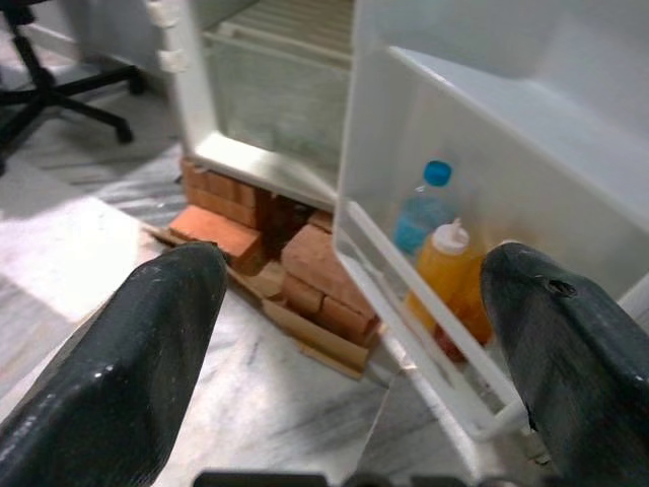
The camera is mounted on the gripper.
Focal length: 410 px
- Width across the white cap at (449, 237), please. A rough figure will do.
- 37mm
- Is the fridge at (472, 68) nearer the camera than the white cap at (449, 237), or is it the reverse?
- The fridge
